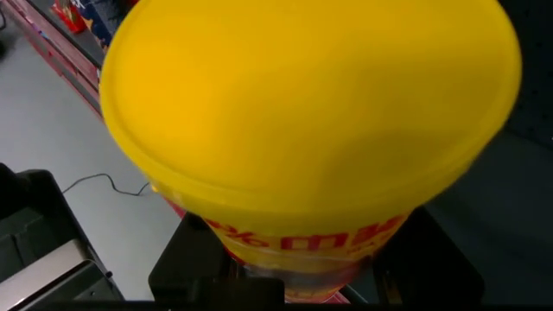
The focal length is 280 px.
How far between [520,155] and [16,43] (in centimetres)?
252.0

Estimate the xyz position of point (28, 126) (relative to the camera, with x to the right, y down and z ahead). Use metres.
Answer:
(-1.331, -0.153, 1.524)

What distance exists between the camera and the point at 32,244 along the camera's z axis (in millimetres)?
556

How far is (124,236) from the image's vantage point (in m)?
1.250

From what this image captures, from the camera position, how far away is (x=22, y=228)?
587 mm

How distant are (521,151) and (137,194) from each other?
1.417 meters

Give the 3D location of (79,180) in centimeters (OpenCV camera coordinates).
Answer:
(-98.5, 12.7, 142.0)

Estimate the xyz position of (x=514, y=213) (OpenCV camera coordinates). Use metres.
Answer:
(0.236, 0.058, 0.278)

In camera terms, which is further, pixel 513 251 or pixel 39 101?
pixel 39 101

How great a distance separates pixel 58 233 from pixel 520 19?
787mm

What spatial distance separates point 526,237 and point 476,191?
0.055 m

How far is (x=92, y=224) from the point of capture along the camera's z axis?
50.78 inches

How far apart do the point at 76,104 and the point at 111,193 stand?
0.633 meters

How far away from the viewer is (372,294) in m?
0.246

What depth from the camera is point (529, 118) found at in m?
0.324

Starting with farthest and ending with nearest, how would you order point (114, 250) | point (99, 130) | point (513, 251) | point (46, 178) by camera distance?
point (99, 130)
point (114, 250)
point (46, 178)
point (513, 251)

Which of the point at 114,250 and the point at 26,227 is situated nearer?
the point at 26,227

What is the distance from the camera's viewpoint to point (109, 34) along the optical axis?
44.5 centimetres

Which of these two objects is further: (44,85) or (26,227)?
(44,85)

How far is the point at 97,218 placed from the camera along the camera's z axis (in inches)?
51.32

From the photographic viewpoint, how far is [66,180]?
4.624 ft

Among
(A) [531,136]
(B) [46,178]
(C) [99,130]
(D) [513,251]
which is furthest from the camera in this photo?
(C) [99,130]

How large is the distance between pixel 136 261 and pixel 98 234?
24.0 cm
